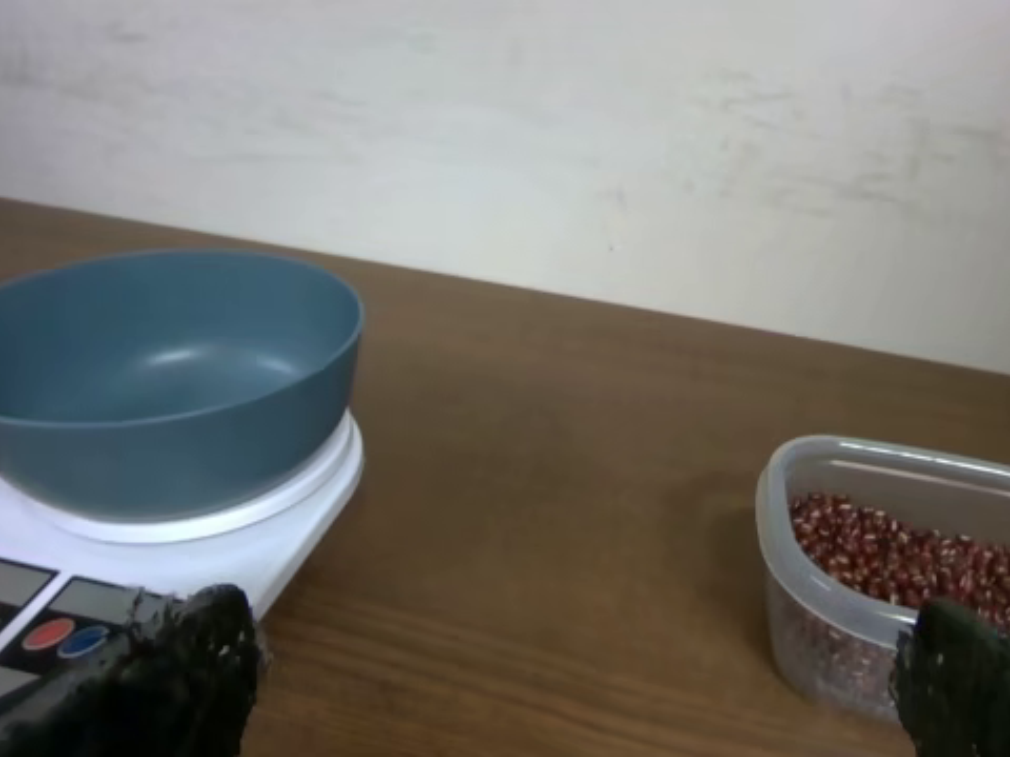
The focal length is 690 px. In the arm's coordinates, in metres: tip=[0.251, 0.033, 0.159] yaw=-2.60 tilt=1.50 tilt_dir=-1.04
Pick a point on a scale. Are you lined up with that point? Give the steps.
Scale: at (34, 575)
Spot straight below the gripper: below the image
Offset right in the image ≈ -0.210 m
Offset up in the image ≈ 0.131 m
Image right, in the arm's axes = (cos(yaw), sin(yaw)) = (cos(-2.60), sin(-2.60)) = (-0.857, -0.516)
Image up, in the arm's axes = (-sin(yaw), cos(yaw)) = (0.516, -0.857)
Move = offset right * image right + offset up * image up = -0.210 * (-0.857, -0.516) + 0.131 * (0.516, -0.857) = (0.248, -0.004) m
Target = tip + move = (0.251, 0.033) + (0.248, -0.004) = (0.499, 0.029) m
Length of the move = sqrt(0.248^2 + (-0.004)^2) = 0.248 m
Lined up (within 0.02 m)? 0.248 >= 0.02, so no
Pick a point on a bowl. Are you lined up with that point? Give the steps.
Bowl: at (137, 375)
Spot straight below the gripper: below the image
Offset right in the image ≈ -0.228 m
Offset up in the image ≈ 0.244 m
Image right, in the arm's axes = (cos(yaw), sin(yaw)) = (cos(-2.60), sin(-2.60)) = (-0.857, -0.516)
Image up, in the arm's axes = (-sin(yaw), cos(yaw)) = (0.516, -0.857)
Move = offset right * image right + offset up * image up = -0.228 * (-0.857, -0.516) + 0.244 * (0.516, -0.857) = (0.321, -0.091) m
Target = tip + move = (0.251, 0.033) + (0.321, -0.091) = (0.572, -0.058) m
Length of the move = sqrt(0.321^2 + (-0.091)^2) = 0.334 m
Lined up (within 0.02 m)? 0.334 >= 0.02, so no
